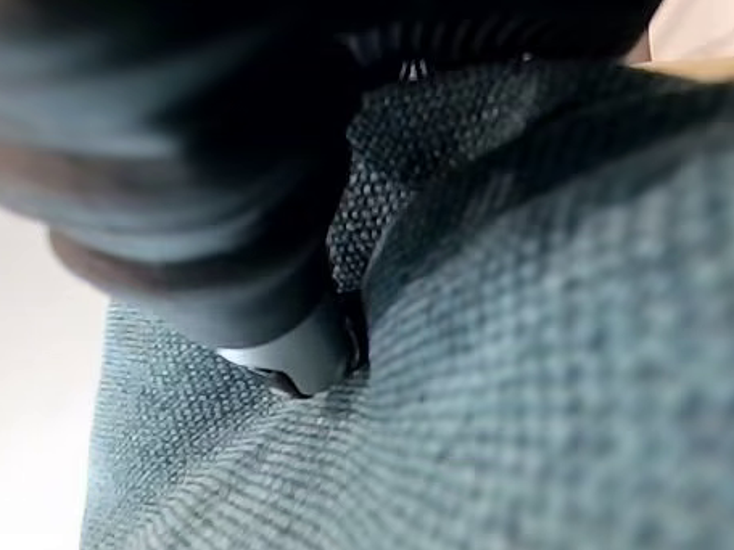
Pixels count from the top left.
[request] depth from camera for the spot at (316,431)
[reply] 89 millimetres
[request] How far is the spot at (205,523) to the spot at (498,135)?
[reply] 83 millimetres
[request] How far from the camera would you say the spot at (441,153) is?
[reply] 91 millimetres
